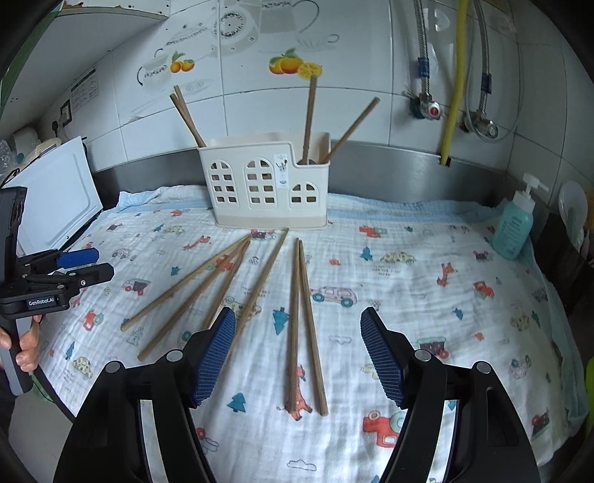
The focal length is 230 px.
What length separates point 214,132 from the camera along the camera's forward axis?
419mm

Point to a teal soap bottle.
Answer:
[516,226]

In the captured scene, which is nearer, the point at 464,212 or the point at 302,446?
the point at 302,446

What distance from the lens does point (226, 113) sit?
0.389 meters

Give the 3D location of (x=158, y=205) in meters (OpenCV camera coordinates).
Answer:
(-0.331, -0.114, 0.470)

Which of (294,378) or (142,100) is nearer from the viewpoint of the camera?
(294,378)

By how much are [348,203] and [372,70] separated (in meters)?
0.270

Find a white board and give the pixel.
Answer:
[56, 196]

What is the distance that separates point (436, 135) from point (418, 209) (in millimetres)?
163

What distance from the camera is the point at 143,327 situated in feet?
0.717

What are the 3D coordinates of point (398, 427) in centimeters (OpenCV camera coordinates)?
(8.4, 14.4, 13.4)

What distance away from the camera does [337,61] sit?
30.2 centimetres

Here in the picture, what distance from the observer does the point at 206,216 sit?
1.336 feet

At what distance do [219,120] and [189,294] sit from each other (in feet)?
1.171

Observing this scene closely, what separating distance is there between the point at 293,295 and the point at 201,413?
15.9 centimetres

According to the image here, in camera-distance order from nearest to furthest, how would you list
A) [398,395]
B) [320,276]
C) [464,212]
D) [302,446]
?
1. [398,395]
2. [302,446]
3. [320,276]
4. [464,212]

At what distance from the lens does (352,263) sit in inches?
11.65

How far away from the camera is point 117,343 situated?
197 mm

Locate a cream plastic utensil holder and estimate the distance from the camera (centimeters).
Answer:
[265, 187], 31.8 centimeters

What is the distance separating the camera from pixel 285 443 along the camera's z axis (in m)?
0.135
